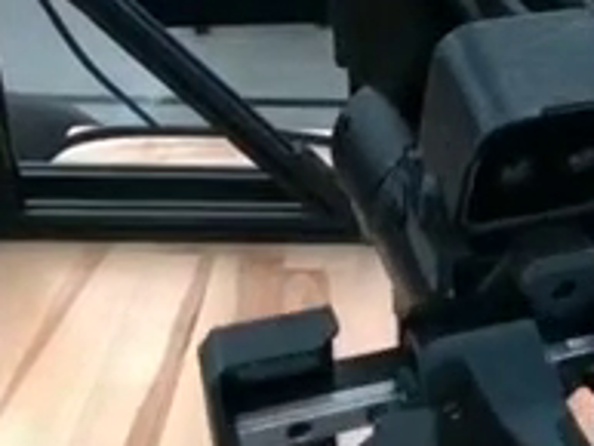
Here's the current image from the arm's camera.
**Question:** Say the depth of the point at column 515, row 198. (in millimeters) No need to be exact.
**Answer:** I'd say 247 mm.

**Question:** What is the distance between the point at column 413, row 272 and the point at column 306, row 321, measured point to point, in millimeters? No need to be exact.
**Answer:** Just about 51 mm.

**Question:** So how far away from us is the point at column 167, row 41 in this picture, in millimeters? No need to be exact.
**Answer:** Maybe 610 mm.

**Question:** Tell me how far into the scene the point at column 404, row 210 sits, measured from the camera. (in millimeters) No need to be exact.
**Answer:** Depth: 291 mm.

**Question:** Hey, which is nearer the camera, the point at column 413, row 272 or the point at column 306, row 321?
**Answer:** The point at column 306, row 321 is nearer.

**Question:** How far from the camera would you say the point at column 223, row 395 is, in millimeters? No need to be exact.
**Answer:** Around 233 mm.

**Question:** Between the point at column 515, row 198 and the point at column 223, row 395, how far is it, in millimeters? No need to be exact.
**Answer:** The distance is about 86 mm.

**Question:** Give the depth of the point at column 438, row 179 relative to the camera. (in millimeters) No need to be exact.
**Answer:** The camera is 255 mm from the point at column 438, row 179.

